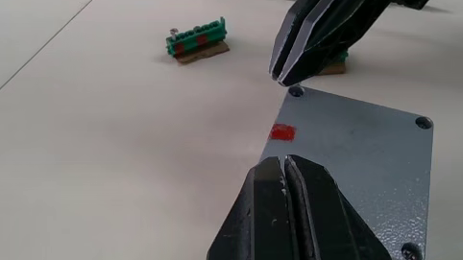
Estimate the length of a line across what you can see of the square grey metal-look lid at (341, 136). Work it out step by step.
Actual span ~ 8.0 cm
Opposite edges: (289, 91), (427, 210)
Span in pixels = sqrt((427 - 289)**2 + (210 - 91)**2) = 182 px
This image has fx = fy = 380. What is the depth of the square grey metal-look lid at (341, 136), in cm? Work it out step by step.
Distance = focal length * actual span / span in pixels = 380 * 8.0 / 182 = 16.7 cm
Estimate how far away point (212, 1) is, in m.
0.33
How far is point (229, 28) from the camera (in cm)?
31.0
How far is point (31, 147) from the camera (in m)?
0.24
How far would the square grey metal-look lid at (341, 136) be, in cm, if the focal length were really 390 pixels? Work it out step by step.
Distance = focal length * actual span / span in pixels = 390 * 8.0 / 182 = 17.1 cm
